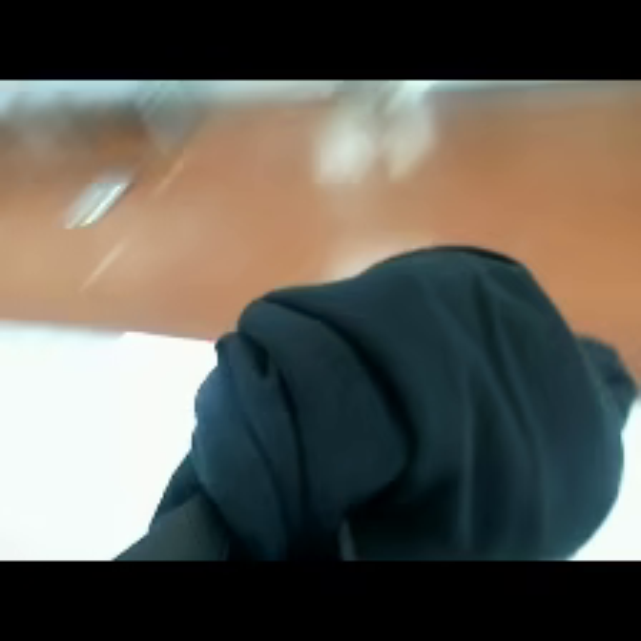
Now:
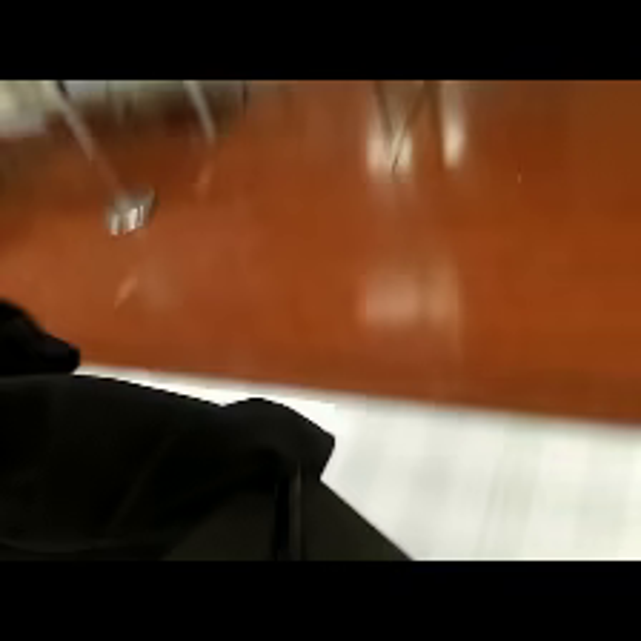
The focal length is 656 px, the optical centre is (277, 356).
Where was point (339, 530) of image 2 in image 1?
on the gripper
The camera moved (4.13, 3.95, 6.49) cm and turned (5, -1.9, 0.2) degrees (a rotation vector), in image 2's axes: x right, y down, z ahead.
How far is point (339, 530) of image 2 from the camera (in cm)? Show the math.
Match in image 1: it moves with the camera, so can't triangulate
Depth ≈ 14.5 cm
